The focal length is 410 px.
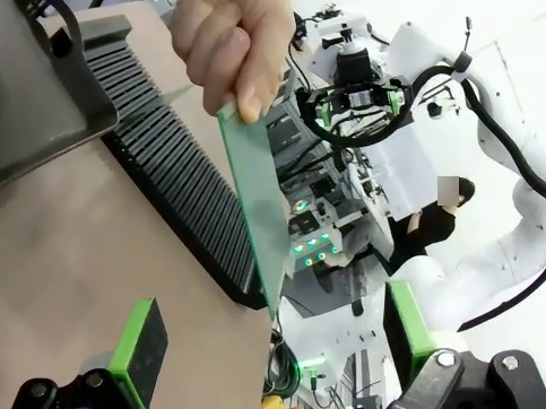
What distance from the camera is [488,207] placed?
13.282 feet

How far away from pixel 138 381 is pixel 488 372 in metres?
0.097

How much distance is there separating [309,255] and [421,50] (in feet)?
7.753

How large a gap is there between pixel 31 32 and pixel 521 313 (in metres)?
3.728

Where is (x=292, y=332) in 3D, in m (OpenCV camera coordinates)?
(0.045, 0.298, 0.920)

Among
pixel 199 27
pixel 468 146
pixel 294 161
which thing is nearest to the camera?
pixel 199 27

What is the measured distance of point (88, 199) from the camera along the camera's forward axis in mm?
427

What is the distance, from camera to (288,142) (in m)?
2.556

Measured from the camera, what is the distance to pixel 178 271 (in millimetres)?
513

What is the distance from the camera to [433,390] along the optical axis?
0.087 meters

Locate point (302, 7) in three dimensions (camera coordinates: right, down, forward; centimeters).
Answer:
(30.6, -197.5, 378.4)

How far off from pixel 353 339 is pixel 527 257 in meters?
0.407

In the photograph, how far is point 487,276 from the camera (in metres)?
0.744

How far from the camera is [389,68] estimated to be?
705mm

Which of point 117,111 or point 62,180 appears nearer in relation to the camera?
point 62,180

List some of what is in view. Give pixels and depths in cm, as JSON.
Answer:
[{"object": "rack", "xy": [176, 179], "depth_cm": 57.2}]

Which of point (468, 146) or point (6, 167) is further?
point (468, 146)

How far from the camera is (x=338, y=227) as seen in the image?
285.8 cm
